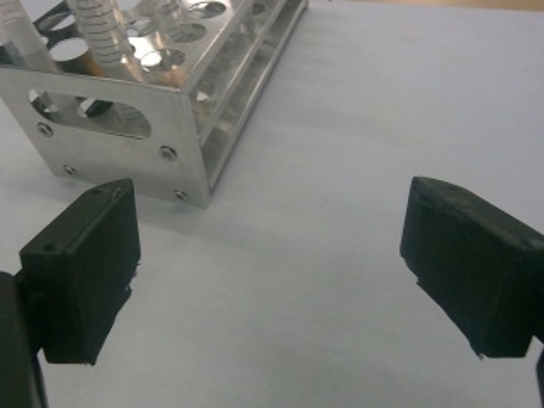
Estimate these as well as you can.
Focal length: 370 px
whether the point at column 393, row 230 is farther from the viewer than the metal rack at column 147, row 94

yes

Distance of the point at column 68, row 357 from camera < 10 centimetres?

yes

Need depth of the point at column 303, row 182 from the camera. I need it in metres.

approx. 0.205 metres

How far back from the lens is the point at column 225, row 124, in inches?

approx. 8.1 inches

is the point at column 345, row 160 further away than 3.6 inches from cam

yes

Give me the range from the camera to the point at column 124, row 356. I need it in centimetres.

approx. 14.6 centimetres

